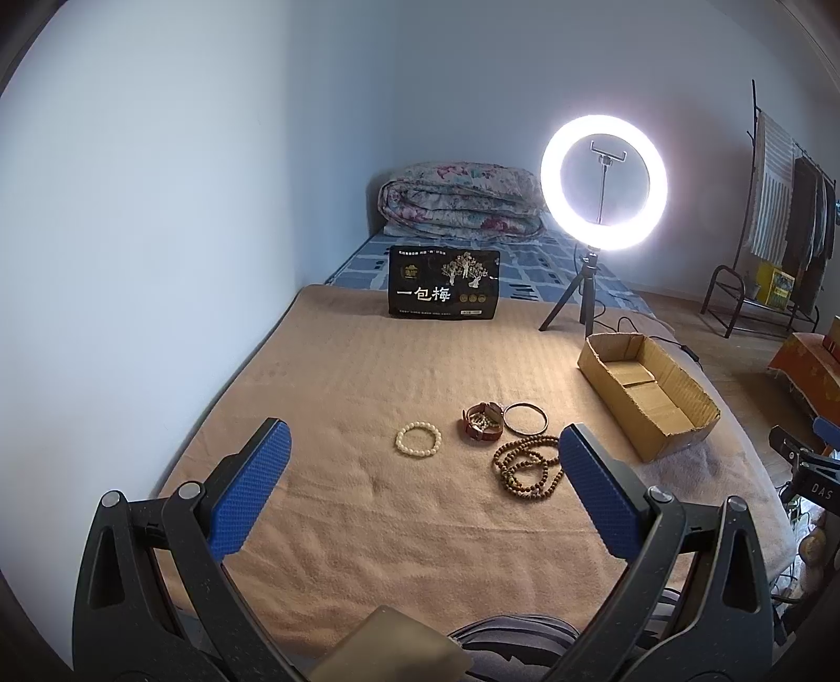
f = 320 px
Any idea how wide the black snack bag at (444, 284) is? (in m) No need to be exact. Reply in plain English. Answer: The black snack bag at (444, 284) has a width of 0.15m.
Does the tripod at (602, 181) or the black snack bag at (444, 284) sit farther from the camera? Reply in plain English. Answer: Between the tripod at (602, 181) and the black snack bag at (444, 284), the one lying at greater depth is the black snack bag.
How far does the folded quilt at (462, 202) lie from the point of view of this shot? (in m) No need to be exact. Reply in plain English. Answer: The folded quilt at (462, 202) is at a depth of 1.25m.
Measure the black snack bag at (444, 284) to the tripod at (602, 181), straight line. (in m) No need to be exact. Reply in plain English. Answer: From the black snack bag at (444, 284) to the tripod at (602, 181) it is 0.39m.
